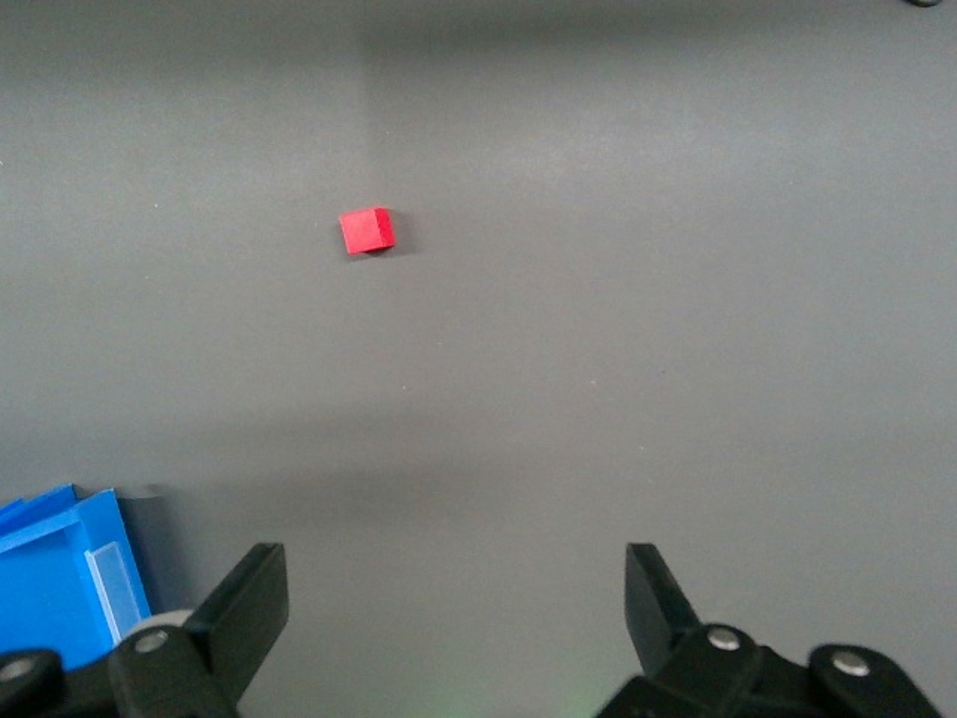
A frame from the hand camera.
- Could a parallel gripper set to 90 millimetres close around the red cube?
Options: No | Yes
- Yes
- Find the distance between the blue bin at column 59, row 576 and the red cube at column 368, row 231.
Options: 862 millimetres | 479 millimetres | 1552 millimetres
- 479 millimetres
- At what distance from the camera does the blue bin appear?
Options: 587 millimetres | 981 millimetres | 2735 millimetres | 1638 millimetres
- 587 millimetres
